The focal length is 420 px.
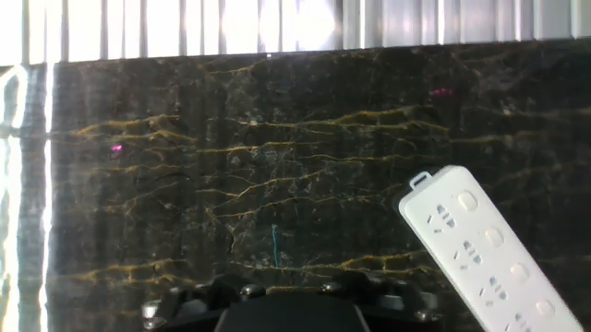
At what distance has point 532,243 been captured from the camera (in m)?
0.426

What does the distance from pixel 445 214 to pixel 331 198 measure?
4.33 inches

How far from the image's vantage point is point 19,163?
423mm

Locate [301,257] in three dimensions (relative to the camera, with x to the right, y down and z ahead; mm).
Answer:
(3, 98, 425)

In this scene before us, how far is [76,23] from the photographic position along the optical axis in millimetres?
426

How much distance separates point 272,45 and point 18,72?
0.259m

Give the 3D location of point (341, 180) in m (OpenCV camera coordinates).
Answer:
(0.044, 0.019, 0.426)

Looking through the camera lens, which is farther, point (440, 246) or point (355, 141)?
point (355, 141)

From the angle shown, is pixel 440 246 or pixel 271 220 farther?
pixel 271 220

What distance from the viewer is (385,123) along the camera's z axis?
42.6 cm

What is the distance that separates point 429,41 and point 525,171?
164 mm

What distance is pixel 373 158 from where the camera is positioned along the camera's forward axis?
1.398ft

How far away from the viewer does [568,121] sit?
42.7 centimetres

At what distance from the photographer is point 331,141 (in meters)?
0.426

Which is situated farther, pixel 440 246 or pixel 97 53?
pixel 97 53

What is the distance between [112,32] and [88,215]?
0.187 m

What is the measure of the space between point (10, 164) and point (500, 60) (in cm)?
50.9

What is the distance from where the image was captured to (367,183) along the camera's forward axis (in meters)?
0.426

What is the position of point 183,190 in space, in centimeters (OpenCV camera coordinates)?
(-11.7, 2.9, 42.5)

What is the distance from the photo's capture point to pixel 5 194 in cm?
42.3

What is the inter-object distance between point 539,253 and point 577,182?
0.270 feet
